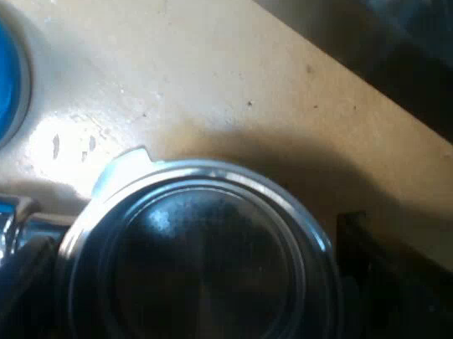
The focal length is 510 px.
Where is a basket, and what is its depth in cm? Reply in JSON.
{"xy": [202, 264], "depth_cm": 13.1}
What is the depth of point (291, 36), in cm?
13.6
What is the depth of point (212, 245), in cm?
13.1
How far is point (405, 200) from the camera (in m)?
0.14
